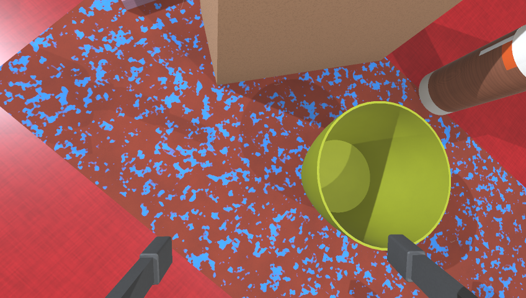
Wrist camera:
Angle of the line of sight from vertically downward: 13 degrees
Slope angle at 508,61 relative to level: 90 degrees
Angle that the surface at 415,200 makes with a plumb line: 9 degrees
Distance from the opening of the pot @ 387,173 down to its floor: 3.5 in
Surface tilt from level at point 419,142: 83 degrees
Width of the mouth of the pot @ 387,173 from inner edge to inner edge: 4.6 in
